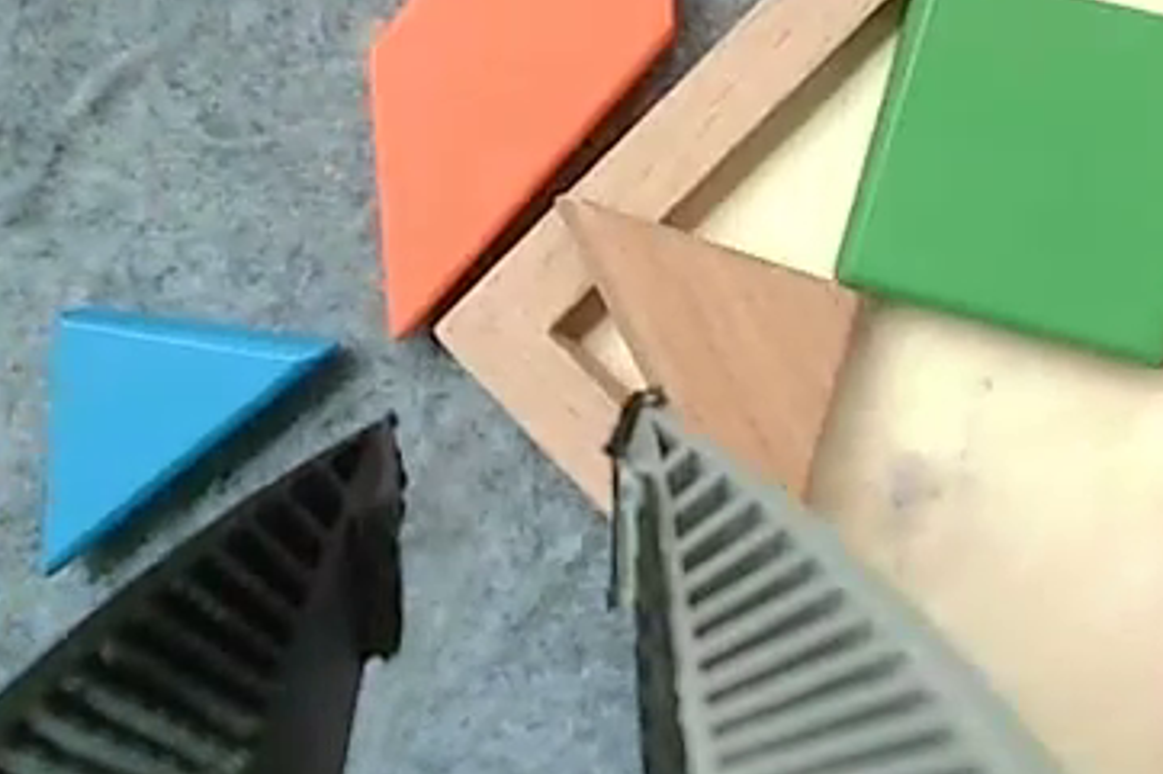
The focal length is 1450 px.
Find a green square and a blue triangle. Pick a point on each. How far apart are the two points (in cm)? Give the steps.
Green square: pixel (1061, 133), depth ≈ 15.2 cm
Blue triangle: pixel (146, 396), depth ≈ 17.8 cm
Gap in the image plane ≈ 10.6 cm
Depth gap = 17.8 - 15.2 = 2.6 cm
Distance = sqrt(gap in the image plane^2 + depth gap^2) = sqrt(10.6^2 + 2.6^2) = 10.9 cm
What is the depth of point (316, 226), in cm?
18.1
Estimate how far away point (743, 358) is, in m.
0.16
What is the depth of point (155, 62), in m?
0.18
